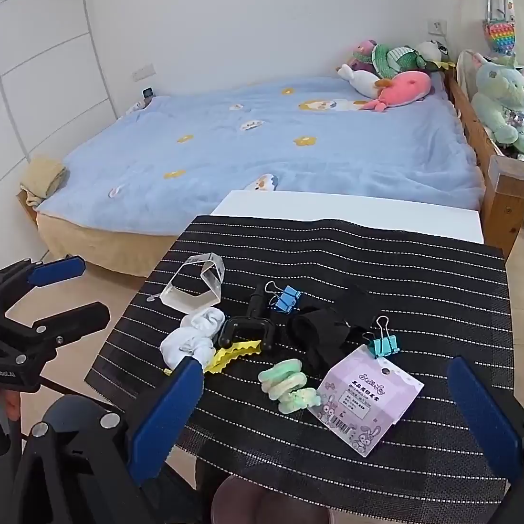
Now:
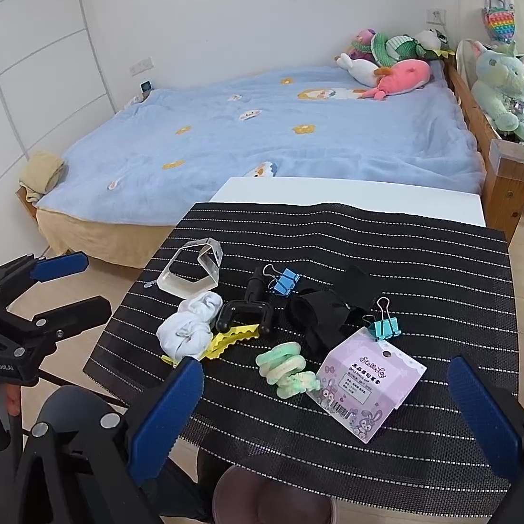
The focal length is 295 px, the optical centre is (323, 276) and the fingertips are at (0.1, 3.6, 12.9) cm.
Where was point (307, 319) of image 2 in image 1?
[308, 337]
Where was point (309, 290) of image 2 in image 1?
[311, 308]
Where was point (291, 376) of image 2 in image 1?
[292, 392]
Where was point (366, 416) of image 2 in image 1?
[365, 431]
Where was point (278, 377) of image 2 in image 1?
[280, 393]
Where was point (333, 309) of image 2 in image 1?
[334, 328]
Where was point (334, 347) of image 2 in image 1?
[335, 364]
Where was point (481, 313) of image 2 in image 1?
[478, 330]
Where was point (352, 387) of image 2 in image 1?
[352, 403]
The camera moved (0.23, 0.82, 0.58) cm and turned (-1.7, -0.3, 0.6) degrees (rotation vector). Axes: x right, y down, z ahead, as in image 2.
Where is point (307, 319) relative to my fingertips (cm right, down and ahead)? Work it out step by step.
Same point in image 1: (308, 337)
Lens distortion: small
Corrected for the turn = (308, 337) rotated by (1.7, 0.3, -0.6) degrees = (310, 328)
Parallax in y = 328 − 319 = 9 px, too small to triangulate
Depth by eye ≈ 21.8 cm
Right of the camera = (x − centre x) × depth ÷ focal length = (307 − 323) × 21.8 ÷ 295 = -1.2 cm
Down from the camera = (y − centre y) × depth ÷ focal length = (319 − 276) × 21.8 ÷ 295 = 3.2 cm
Offset = (right, down, depth) − fingertips = (-1.2, 3.2, 21.8) − (0.1, 3.6, 12.9) = (-1.3, -0.4, 8.9) cm
Between the fingers? no
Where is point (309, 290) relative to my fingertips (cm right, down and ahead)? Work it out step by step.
Same point in image 1: (311, 308)
Lens distortion: small
Corrected for the turn = (311, 308) rotated by (1.7, 0.3, -0.6) degrees = (313, 299)
Parallax in y = 299 − 290 = 9 px, too small to triangulate
Depth by eye ≈ 25.0 cm
Right of the camera = (x − centre x) × depth ÷ focal length = (309 − 323) × 25.0 ÷ 295 = -1.2 cm
Down from the camera = (y − centre y) × depth ÷ focal length = (290 − 276) × 25.0 ÷ 295 = 1.2 cm
Offset = (right, down, depth) − fingertips = (-1.2, 1.2, 25.0) − (0.1, 3.6, 12.9) = (-1.3, -2.4, 12.1) cm
Between the fingers? no
